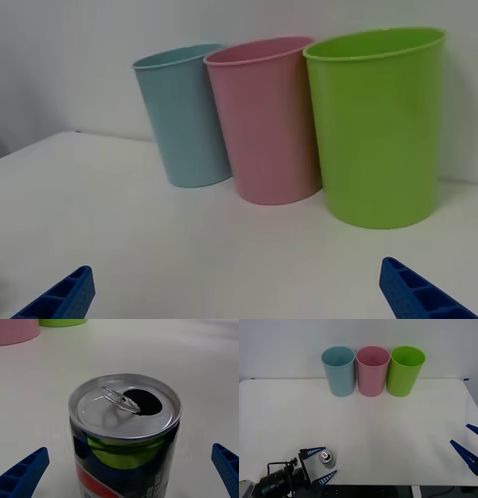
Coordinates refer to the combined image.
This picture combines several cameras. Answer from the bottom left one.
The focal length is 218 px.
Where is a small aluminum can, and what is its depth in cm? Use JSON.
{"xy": [125, 463], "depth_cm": 9.1}
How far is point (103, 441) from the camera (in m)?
0.086
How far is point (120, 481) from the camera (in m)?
0.096
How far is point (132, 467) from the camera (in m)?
0.092
